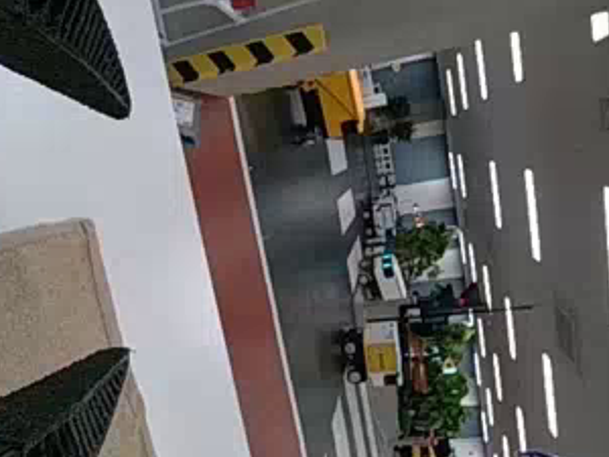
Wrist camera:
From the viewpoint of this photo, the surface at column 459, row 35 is 2.3 metres away.
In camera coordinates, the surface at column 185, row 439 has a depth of 0.4 metres.
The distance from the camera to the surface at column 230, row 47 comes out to 2.0 metres.
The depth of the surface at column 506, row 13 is 2.0 metres.
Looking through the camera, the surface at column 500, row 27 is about 2.2 metres away.
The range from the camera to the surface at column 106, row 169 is 0.4 metres.
